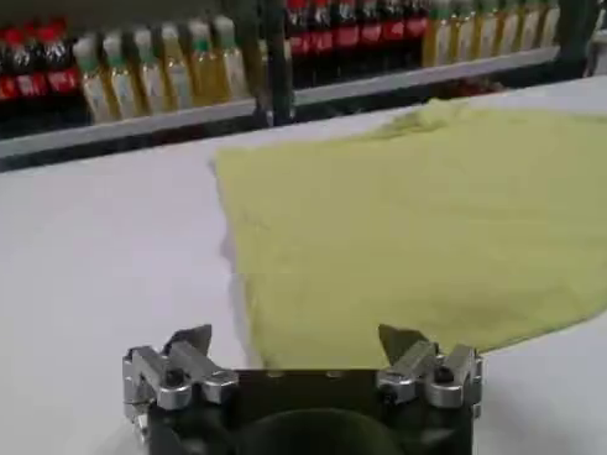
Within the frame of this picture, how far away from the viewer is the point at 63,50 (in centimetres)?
95.4

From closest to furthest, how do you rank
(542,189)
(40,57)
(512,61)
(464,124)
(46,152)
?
(542,189), (464,124), (40,57), (46,152), (512,61)

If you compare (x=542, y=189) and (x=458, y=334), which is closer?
(x=458, y=334)

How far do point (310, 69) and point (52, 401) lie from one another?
1.10m

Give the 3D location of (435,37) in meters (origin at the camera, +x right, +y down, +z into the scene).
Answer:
(0.384, -0.555, 1.229)

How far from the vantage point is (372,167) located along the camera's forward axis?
50.2 centimetres

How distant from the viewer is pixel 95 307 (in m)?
0.30

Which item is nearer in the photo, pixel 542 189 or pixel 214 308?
pixel 214 308

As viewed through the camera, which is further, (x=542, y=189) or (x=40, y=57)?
(x=40, y=57)

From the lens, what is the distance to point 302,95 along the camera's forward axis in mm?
1149

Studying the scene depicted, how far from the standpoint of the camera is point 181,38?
1052 millimetres

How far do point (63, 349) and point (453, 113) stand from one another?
61.2 cm

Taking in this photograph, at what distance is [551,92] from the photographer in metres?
0.74

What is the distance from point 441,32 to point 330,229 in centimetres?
108.5

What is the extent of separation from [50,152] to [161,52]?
478 mm

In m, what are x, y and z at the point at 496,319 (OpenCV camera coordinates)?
(0.125, 0.060, 0.274)

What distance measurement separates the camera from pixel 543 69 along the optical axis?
145.3 cm

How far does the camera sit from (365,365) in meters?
0.24

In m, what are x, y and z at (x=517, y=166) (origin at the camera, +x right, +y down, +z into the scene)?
(0.244, -0.070, 0.487)

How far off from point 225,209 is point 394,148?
0.25 meters

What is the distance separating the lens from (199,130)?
1255mm

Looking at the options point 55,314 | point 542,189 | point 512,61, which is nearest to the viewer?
point 55,314

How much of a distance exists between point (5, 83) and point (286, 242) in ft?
3.20
